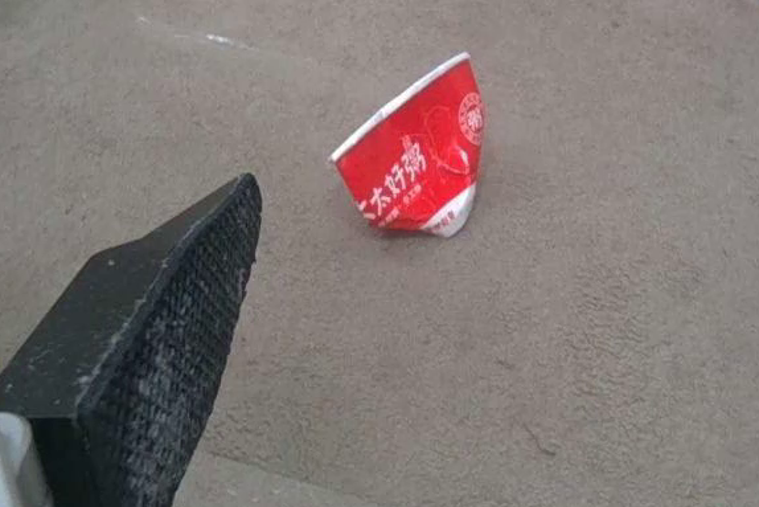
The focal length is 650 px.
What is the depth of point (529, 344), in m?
0.511
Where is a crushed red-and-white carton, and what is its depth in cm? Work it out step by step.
Position in the image: (419, 156)
Edge pixels: (361, 213), (485, 120)
Size in the image = √((485 − 361)² + (213 − 120)²) = 155 px
True size ≈ 13.4 cm
Depth = focal length × true size ÷ size in the image = 650 × 13.4 ÷ 155 = 56.2 cm
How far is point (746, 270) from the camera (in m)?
0.584
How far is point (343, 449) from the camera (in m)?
0.438
